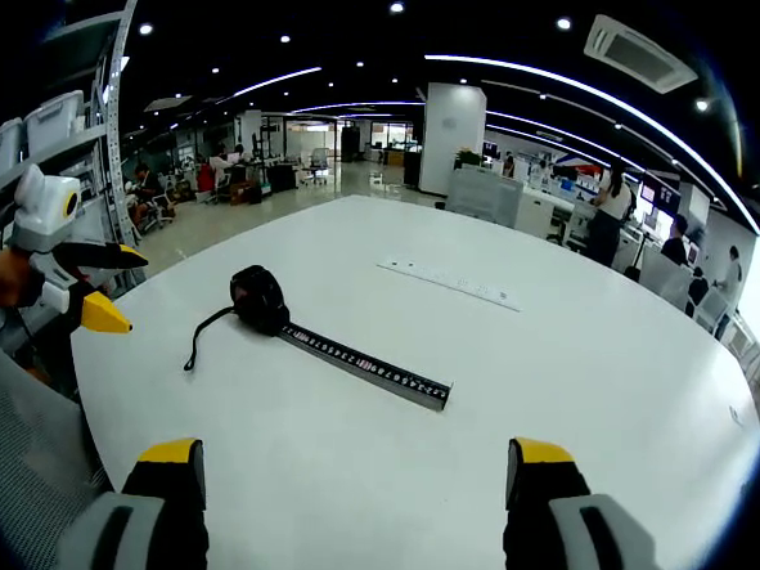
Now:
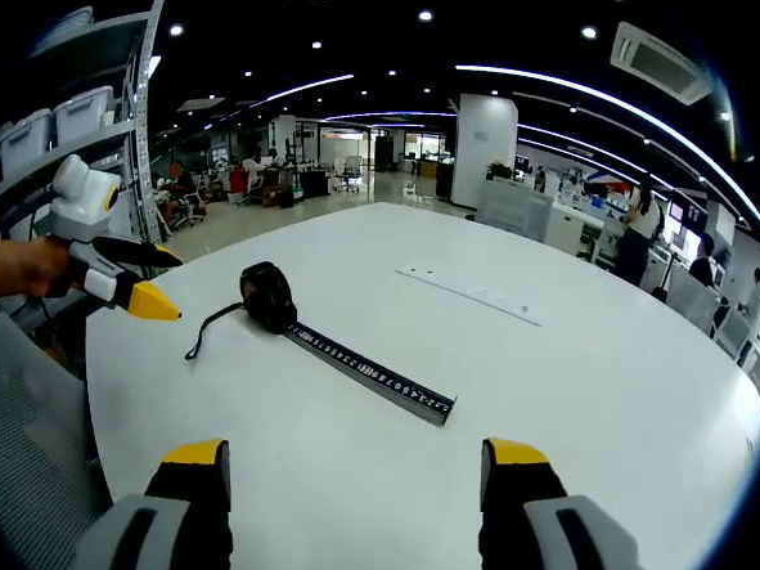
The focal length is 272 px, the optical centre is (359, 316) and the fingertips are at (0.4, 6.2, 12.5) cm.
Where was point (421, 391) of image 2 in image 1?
[419, 381]
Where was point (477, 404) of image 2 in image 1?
[470, 389]
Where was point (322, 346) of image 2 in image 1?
[318, 345]
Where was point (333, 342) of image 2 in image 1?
[329, 341]
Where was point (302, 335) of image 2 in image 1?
[297, 335]
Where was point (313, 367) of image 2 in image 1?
[310, 366]
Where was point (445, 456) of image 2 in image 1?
[442, 441]
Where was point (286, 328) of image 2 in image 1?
[280, 330]
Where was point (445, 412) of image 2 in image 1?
[443, 398]
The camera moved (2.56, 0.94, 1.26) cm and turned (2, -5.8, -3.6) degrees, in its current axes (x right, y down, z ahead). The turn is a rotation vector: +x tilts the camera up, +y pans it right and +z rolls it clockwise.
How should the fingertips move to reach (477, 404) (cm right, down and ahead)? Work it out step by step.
In image 1: (470, 389)
Lens distortion: too large to triangulate
Estimated depth ≈ 26.8 cm
Right of the camera ≈ 13.0 cm
Down from the camera ≈ 9.7 cm
From the fingertips = (right, down, depth) - fingertips = (13.0, 9.7, 26.8) - (0.4, 6.2, 12.5) = (12.6, 3.5, 14.3) cm
Between the fingers? no
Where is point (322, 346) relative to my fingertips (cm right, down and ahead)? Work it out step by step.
In image 1: (318, 345)
Lens distortion: small
Without the rotation = (318, 345) rotated by (-2, 5.8, 3.6) degrees = (344, 353)
Disparity in x = 344 - 322 = 22 px
Pixels from centre = 344 - 359 = -15 px
Depth = (focal length · move right - pixels from centre · move ahead) / disparity = (272 · 2.56 - (-15) · 1.26) / 22 = (696.32 - (-18.9)) / 22 = 715.22 / 22 = 32.5 cm
Right of the camera = (x - centre x) · depth / focal length = (322 - 359) · 32.5 / 272 = -4.4 cm
Down from the camera = (y - centre y) · depth / focal length = (346 - 316) · 32.5 / 272 = 3.6 cm
From the fingertips = (right, down, depth) - fingertips = (-4.4, 3.6, 32.5) - (0.4, 6.2, 12.5) = (-4.8, -2.6, 20.0) cm
Between the fingers? no
